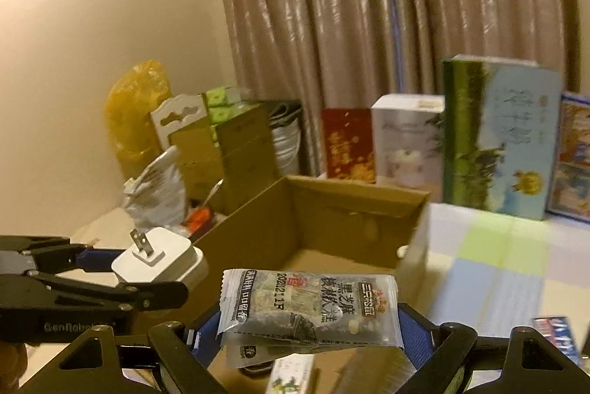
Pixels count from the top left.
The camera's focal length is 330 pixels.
From where this photo was taken, how far away is the snack packet at x=291, y=306, in millimeters? Just the number. 124
How long is the snack packet at x=291, y=306 please, in millimeters? Just the number. 70
